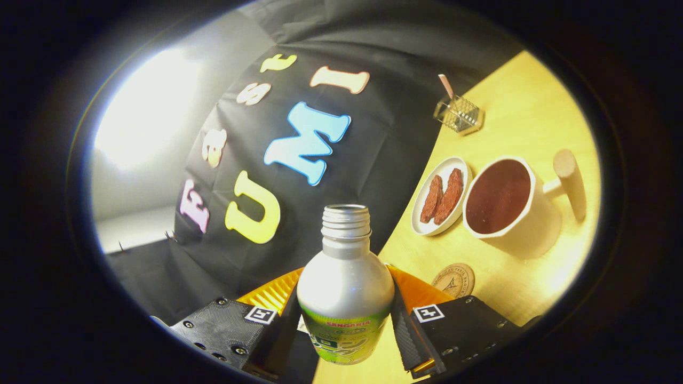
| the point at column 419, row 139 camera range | 61.2 cm |
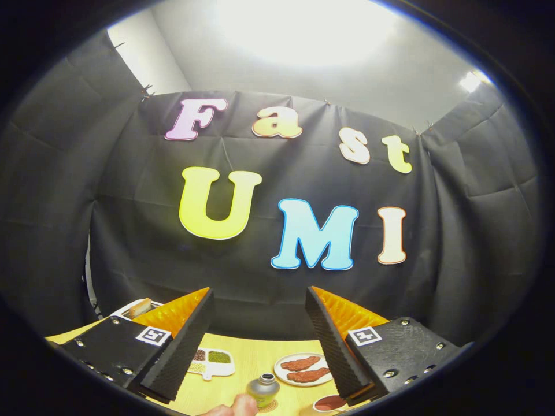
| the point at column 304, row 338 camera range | 58.6 cm |
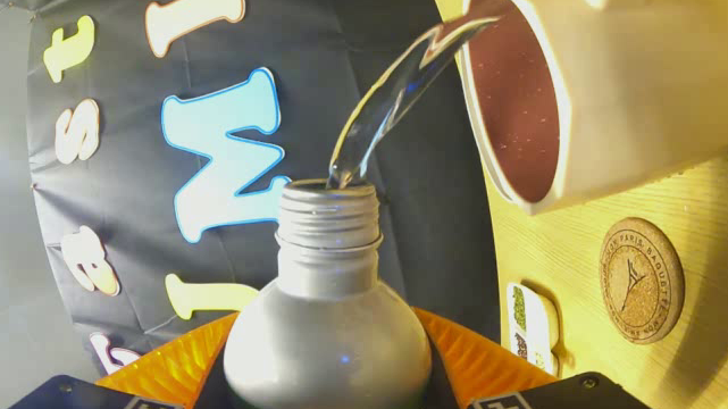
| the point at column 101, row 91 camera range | 74.2 cm |
